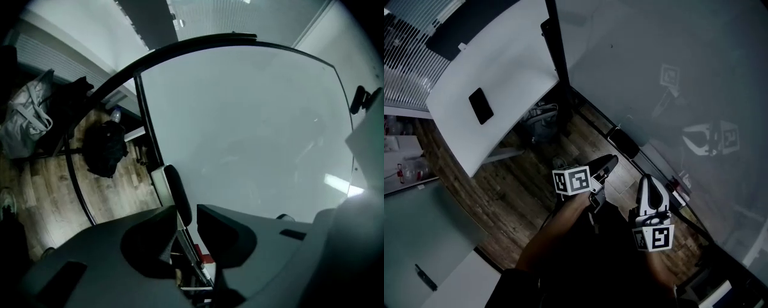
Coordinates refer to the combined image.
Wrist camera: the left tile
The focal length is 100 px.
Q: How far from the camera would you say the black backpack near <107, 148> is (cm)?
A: 48.7 centimeters
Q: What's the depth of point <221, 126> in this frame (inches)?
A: 6.4 inches
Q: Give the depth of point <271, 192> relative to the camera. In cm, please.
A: 15.9 centimeters
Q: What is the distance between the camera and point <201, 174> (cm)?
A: 16.9 centimeters
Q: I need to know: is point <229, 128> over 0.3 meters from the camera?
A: no
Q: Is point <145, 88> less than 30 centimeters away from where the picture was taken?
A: yes
